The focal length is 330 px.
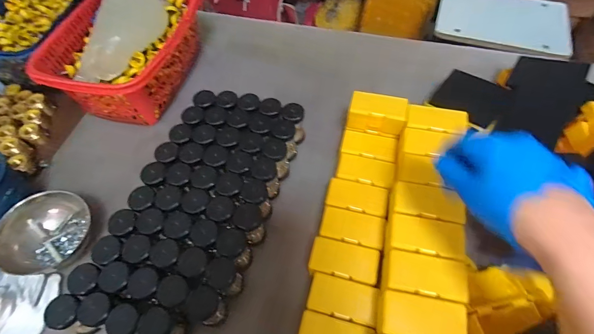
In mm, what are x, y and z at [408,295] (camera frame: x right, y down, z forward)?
(115, 132, 339)

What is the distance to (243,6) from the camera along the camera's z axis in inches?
53.39

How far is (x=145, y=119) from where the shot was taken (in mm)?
553

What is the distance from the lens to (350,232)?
1.377 feet

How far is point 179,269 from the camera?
1.235 ft

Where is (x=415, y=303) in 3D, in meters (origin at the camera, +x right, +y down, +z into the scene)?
(0.121, 0.138, 0.335)

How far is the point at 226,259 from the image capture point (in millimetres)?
387

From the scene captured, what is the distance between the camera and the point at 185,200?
421 millimetres

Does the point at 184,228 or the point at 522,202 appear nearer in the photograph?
the point at 522,202

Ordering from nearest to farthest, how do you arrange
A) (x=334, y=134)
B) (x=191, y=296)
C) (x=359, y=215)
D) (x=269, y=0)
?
1. (x=191, y=296)
2. (x=359, y=215)
3. (x=334, y=134)
4. (x=269, y=0)

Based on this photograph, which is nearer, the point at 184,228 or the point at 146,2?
the point at 184,228

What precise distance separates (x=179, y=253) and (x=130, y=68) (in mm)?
329

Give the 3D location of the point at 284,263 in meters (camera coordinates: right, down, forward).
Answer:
(-0.016, 0.126, 0.427)

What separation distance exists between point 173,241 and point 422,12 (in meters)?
1.179

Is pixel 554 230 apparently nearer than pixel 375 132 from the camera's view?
Yes

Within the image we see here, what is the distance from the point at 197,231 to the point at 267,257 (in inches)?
3.85

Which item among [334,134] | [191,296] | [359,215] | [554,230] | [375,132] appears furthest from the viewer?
[334,134]

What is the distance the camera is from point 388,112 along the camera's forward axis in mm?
468

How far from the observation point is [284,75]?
2.041 ft

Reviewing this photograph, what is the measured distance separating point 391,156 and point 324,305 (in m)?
0.227

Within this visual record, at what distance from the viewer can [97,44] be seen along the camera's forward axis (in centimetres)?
51.6

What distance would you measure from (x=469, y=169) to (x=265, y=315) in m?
0.291

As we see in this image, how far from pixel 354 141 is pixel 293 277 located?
8.38 inches
